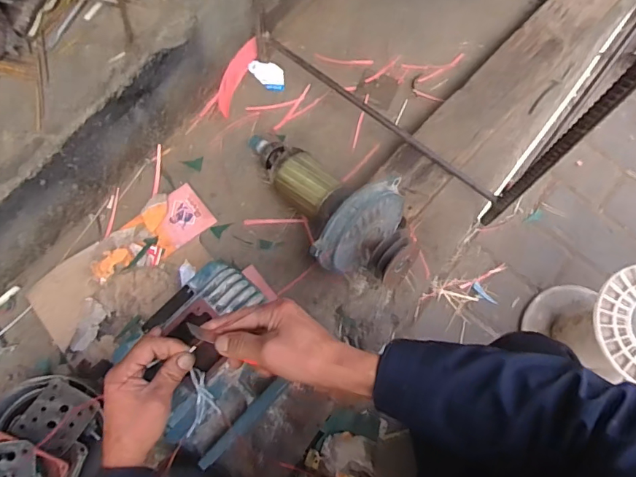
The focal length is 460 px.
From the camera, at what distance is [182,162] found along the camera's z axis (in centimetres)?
83.4

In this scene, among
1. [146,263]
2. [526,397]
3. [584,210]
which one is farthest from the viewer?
[584,210]

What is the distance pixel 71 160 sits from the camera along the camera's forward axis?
685 millimetres

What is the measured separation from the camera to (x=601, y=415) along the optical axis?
13.14 inches

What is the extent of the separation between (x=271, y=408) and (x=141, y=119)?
1.696 ft

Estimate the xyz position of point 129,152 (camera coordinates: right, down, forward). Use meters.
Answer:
(-0.324, -0.146, 0.785)

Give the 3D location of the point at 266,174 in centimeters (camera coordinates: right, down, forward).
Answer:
(-9.0, -10.9, 79.5)

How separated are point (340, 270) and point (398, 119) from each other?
33.9 centimetres

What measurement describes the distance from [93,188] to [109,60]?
20.9 centimetres

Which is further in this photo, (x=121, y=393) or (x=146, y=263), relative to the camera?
(x=146, y=263)

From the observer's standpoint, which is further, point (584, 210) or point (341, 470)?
point (584, 210)

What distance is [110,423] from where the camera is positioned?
0.455 m

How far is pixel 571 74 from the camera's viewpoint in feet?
3.031

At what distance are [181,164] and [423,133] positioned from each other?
43.0 cm

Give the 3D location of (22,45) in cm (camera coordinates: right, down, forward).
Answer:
(-43.8, -28.5, 67.8)

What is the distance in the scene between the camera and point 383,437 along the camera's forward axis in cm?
85.8

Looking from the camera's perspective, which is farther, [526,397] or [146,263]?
[146,263]

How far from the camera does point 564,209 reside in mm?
1044

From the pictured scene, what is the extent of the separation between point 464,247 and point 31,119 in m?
0.828

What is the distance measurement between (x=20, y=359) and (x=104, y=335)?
146 mm

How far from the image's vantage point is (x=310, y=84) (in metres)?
0.887

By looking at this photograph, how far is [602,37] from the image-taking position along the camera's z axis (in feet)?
3.156

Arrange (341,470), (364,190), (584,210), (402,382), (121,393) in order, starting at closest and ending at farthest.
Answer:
(402,382) → (121,393) → (364,190) → (341,470) → (584,210)
